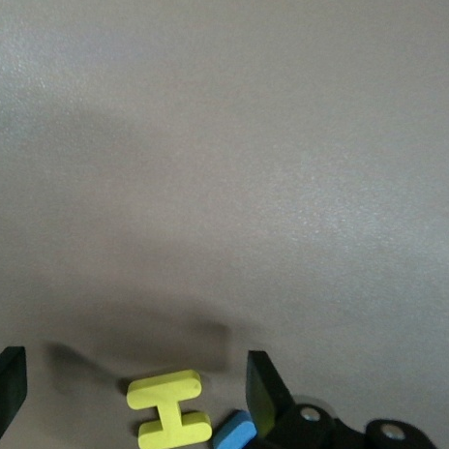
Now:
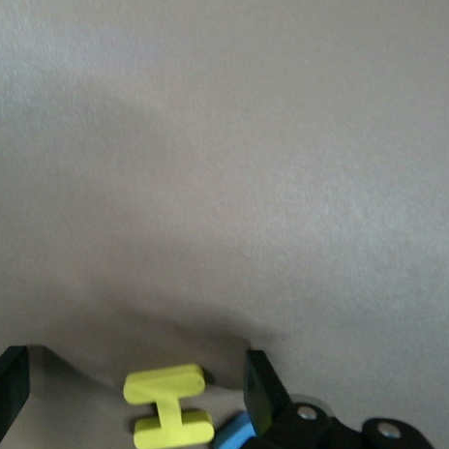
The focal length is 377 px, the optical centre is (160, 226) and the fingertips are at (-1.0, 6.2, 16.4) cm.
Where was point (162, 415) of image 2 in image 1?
[163, 418]
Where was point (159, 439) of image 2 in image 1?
[161, 441]
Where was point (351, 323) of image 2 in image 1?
[334, 324]
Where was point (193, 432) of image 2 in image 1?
[192, 432]
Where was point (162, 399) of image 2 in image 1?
[163, 403]
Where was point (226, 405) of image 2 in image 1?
[223, 404]
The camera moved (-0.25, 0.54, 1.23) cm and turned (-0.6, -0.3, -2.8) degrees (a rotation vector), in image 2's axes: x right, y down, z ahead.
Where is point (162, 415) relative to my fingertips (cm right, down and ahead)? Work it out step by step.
Same point in image 1: (163, 418)
Lens distortion: small
With the camera's turn undone = (163, 418) rotated by (0.6, 0.3, 2.8) degrees = (156, 413)
Parallax in x = 156 − 162 = -6 px, too small to triangulate
Depth by eye ≈ 14.4 cm
Right of the camera = (x − centre x) × depth ÷ focal length = (162 − 160) × 14.4 ÷ 377 = 0.1 cm
Down from the camera = (y − centre y) × depth ÷ focal length = (415 − 226) × 14.4 ÷ 377 = 7.2 cm
From the fingertips = (right, down, depth) − fingertips = (0.1, 7.2, 14.4) − (-1.0, 6.2, 16.4) = (1.1, 1.0, -2.0) cm
Would closing now pinch that exact spot? yes
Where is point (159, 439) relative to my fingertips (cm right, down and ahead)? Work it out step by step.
Same point in image 1: (161, 441)
Lens distortion: small
With the camera's turn undone = (161, 441) rotated by (0.6, 0.3, 2.8) degrees = (153, 436)
Parallax in x = 153 − 159 = -6 px, too small to triangulate
Depth by eye ≈ 14.6 cm
Right of the camera ≈ -0.1 cm
Down from the camera ≈ 8.4 cm
From the fingertips = (right, down, depth) − fingertips = (-0.1, 8.4, 14.6) − (-1.0, 6.2, 16.4) = (0.9, 2.2, -1.8) cm
Would closing now pinch that exact spot? no
